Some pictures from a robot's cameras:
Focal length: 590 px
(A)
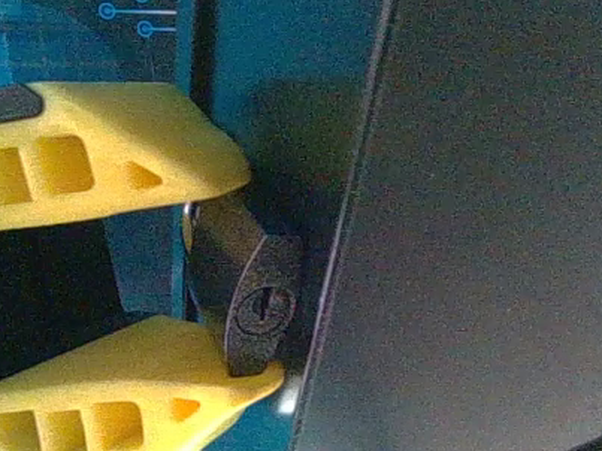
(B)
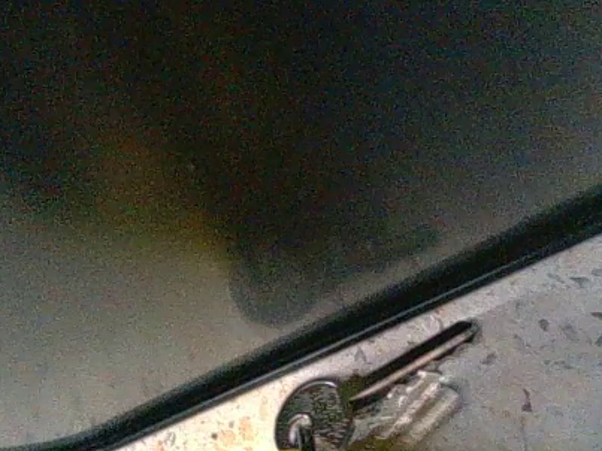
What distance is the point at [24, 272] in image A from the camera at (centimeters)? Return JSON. {"answer_cm": 15.6}
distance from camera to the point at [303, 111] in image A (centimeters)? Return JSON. {"answer_cm": 10.2}
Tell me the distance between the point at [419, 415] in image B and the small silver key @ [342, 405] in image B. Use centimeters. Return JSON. {"answer_cm": 1.4}
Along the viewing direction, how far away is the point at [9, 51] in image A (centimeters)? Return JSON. {"answer_cm": 62.4}
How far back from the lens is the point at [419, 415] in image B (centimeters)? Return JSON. {"answer_cm": 9.5}
